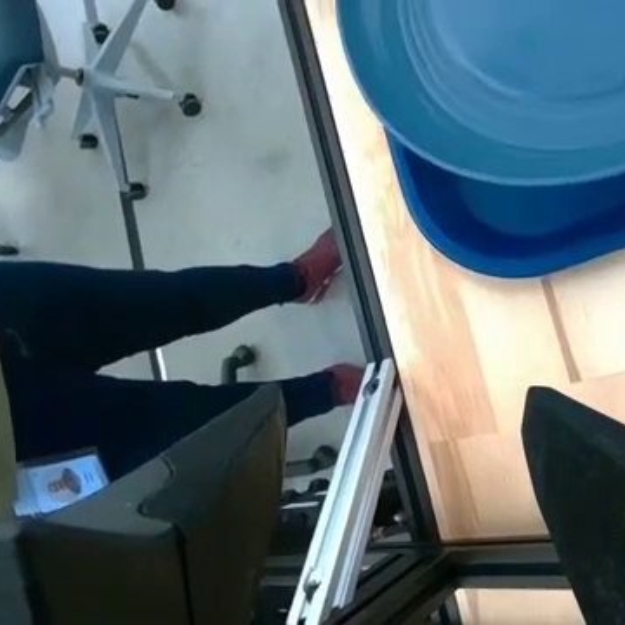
Which direction, right or left, would a camera pan that heads toward the plate at <535, 92>?
Right
Which border of the image, right or left, is farther from the tray at <509, 231>?
Left
